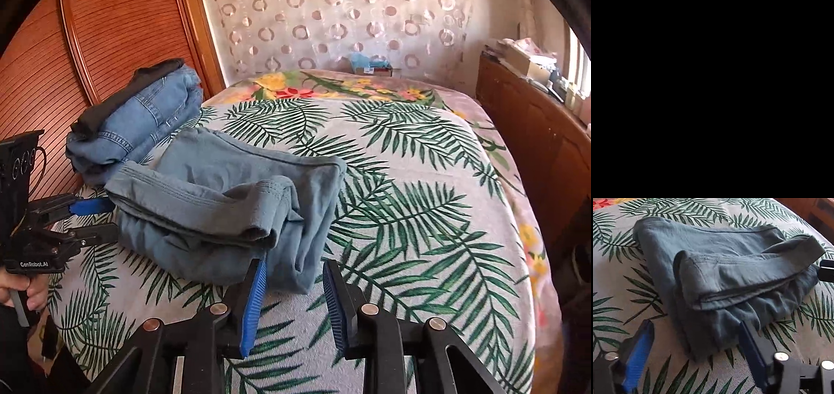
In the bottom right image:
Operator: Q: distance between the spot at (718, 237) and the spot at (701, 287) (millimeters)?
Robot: That's roughly 137 millimeters.
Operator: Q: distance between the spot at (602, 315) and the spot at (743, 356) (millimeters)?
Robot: That's roughly 136 millimeters.
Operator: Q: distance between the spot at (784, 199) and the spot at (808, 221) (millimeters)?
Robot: That's roughly 272 millimeters.
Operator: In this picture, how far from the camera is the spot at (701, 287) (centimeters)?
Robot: That's 11 centimeters.
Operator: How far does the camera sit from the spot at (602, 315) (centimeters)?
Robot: It's 14 centimeters away.
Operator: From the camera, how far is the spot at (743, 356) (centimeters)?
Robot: That's 14 centimeters.
